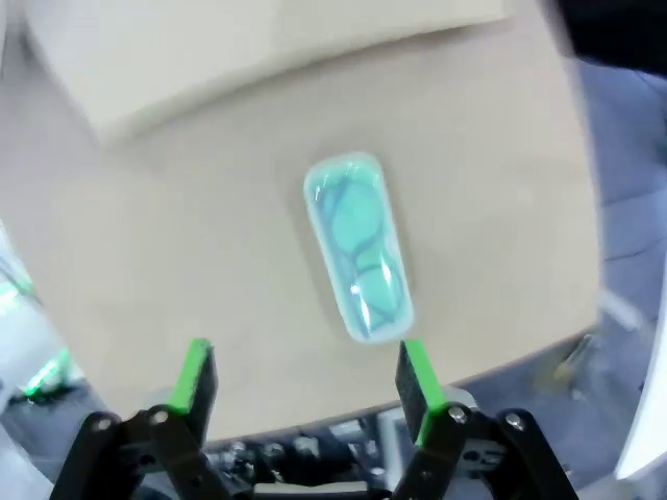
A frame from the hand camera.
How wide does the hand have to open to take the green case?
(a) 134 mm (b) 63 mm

b

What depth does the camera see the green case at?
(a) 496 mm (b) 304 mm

b

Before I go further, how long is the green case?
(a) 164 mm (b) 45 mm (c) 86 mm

a

